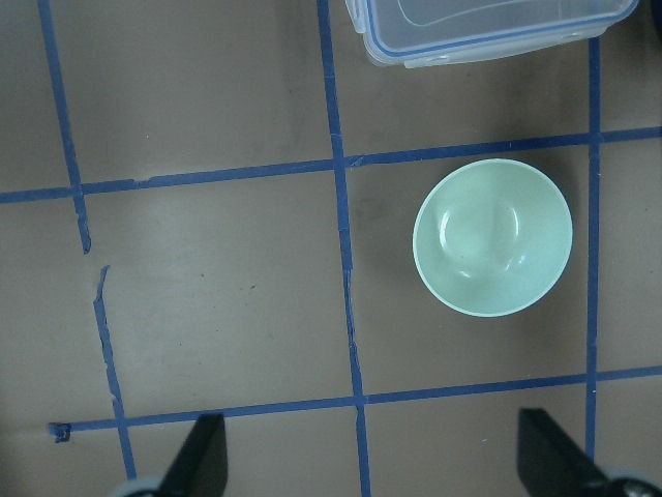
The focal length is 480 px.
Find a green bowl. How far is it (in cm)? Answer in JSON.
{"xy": [492, 228], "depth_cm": 45.7}
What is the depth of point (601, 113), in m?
0.44
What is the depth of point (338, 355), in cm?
48.5
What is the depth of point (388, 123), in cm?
44.1
